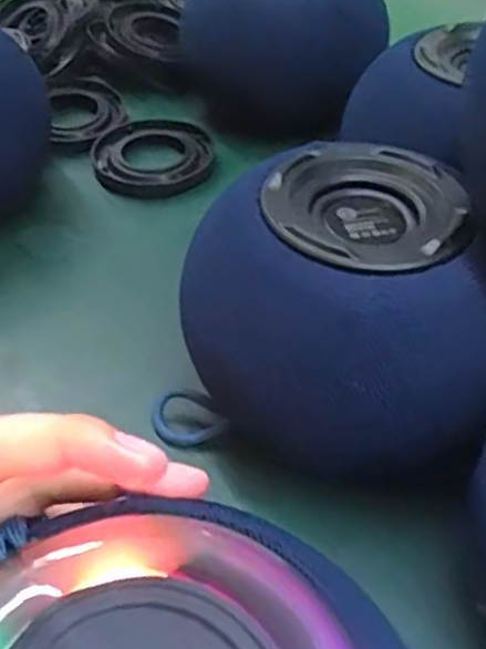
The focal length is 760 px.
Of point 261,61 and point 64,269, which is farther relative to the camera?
point 261,61

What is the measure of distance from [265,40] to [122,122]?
0.374 feet

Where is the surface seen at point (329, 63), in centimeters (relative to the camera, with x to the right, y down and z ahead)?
(6.1, -18.4, 52.3)

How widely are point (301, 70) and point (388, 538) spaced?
1.151ft

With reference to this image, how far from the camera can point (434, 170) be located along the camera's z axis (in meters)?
0.292

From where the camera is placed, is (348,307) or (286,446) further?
(286,446)

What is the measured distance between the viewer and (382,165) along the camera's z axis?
0.971ft

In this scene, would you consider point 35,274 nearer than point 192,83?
Yes

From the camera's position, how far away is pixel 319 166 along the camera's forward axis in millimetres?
297

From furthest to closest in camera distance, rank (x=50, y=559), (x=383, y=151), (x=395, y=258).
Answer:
(x=383, y=151)
(x=395, y=258)
(x=50, y=559)

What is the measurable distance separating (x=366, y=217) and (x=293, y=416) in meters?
0.080

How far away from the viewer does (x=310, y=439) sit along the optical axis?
295mm

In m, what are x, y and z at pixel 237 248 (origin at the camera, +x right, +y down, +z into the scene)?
(-0.002, -0.028, 0.279)

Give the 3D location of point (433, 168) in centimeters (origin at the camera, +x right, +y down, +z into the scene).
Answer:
(7.3, -6.0, 29.2)

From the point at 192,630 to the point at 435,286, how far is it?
13.8 centimetres

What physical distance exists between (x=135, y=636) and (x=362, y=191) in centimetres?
18.5

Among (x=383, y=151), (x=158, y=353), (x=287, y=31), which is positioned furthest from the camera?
(x=287, y=31)

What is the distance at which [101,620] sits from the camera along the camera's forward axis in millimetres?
168

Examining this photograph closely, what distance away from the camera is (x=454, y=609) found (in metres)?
0.280

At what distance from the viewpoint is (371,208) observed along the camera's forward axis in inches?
11.43

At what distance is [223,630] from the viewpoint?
169 millimetres

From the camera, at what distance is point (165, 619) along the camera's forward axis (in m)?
0.170

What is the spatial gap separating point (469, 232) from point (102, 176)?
247 mm
